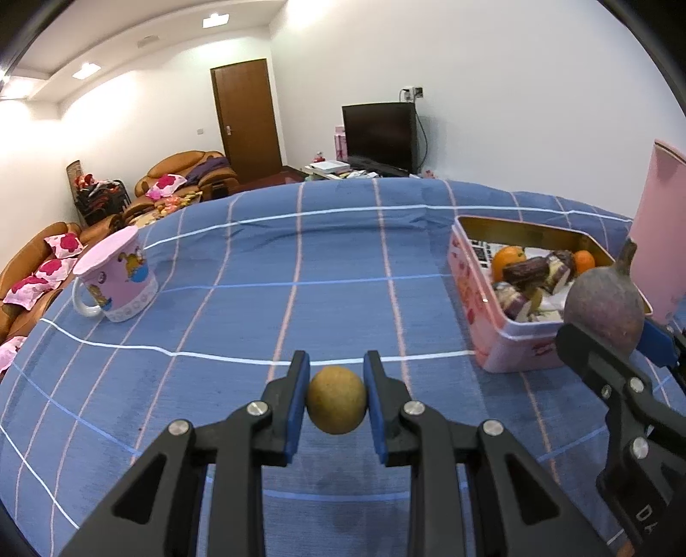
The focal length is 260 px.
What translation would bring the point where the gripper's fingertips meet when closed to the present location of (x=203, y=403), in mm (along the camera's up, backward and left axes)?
(-42, -23, 91)

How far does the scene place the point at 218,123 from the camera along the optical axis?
3.123 m

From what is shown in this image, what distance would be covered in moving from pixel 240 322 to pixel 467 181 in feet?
4.669

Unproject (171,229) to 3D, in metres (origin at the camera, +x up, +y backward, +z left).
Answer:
(0.093, -0.321, 0.239)

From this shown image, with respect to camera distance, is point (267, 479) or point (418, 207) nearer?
point (267, 479)

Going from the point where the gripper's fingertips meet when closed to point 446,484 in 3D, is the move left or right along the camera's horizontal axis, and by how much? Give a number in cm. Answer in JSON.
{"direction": "right", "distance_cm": 2.7}

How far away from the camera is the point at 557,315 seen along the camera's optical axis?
17.9 cm

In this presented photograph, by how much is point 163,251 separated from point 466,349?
38.6 cm

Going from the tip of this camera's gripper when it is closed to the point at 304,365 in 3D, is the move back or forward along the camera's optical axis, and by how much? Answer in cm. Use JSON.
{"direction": "back", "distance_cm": 2.3}

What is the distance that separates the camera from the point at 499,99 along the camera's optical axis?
0.789 m

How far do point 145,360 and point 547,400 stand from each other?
1.054 ft

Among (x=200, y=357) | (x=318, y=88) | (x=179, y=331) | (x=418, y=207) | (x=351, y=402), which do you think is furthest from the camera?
(x=318, y=88)

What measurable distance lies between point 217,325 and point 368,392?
0.163 metres

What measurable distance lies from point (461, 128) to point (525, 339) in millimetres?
1427

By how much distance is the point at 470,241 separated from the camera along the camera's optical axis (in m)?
0.255

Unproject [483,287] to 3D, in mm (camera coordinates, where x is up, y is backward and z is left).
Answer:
(4, -162, -103)

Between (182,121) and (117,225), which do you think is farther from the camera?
(182,121)

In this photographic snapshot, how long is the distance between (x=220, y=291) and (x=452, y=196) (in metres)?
0.282

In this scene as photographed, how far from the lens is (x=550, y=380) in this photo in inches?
5.36

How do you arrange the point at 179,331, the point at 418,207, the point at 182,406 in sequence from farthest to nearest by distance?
the point at 418,207 → the point at 179,331 → the point at 182,406

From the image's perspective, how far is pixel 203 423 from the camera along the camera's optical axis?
141 millimetres

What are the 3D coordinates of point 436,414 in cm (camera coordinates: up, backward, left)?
(-3.9, -7.3, -3.2)

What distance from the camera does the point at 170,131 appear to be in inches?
110.48

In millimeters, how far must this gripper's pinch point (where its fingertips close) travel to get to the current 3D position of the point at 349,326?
74

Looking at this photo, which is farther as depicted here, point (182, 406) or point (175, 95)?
point (175, 95)

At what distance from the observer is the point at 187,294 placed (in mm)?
255

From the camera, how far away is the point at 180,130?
9.468 ft
